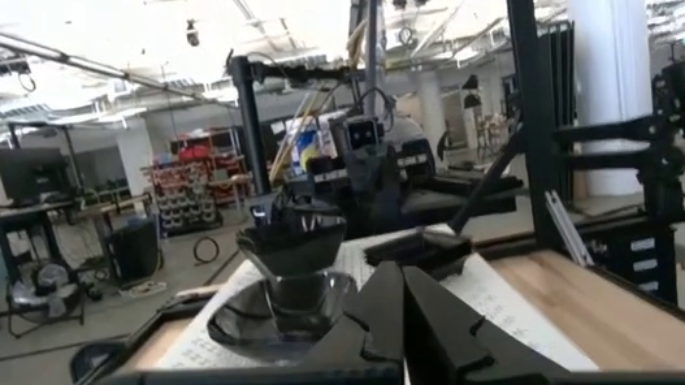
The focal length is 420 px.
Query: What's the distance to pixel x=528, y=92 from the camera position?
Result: 72 cm
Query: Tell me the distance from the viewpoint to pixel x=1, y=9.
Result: 408 cm
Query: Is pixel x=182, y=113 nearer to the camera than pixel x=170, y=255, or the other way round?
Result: pixel x=170, y=255
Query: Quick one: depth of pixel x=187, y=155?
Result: 489 cm
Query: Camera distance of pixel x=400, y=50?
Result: 468 cm
